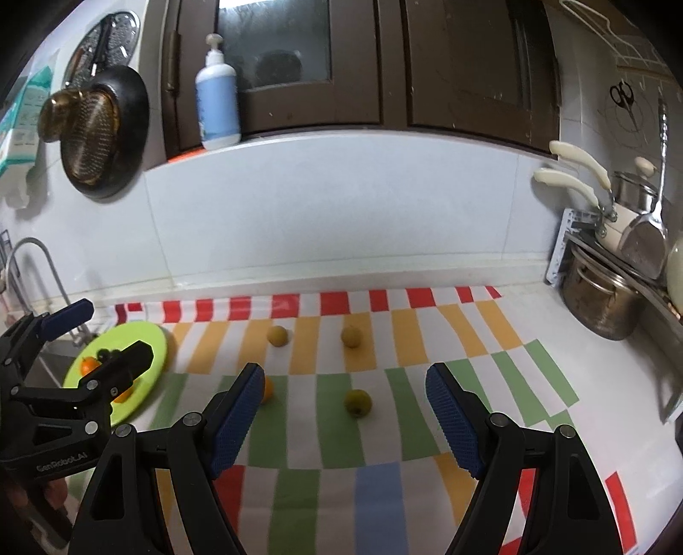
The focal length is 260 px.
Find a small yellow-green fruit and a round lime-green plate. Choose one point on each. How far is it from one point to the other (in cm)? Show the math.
Small yellow-green fruit: pixel (357, 399), depth ≈ 23.3 cm
Round lime-green plate: pixel (122, 336), depth ≈ 31.7 cm
Difference across the image ≈ 38.5 cm
Depth difference = 31.7 - 23.3 = 8.4 cm
Straight-line distance = sqrt(difference across the image^2 + depth difference^2) = sqrt(38.5^2 + 8.4^2) = 39.4 cm
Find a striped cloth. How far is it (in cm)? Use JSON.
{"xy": [321, 480], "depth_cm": 18.4}
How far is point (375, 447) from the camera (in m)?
0.212
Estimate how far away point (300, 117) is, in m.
0.332
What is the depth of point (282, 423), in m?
0.235
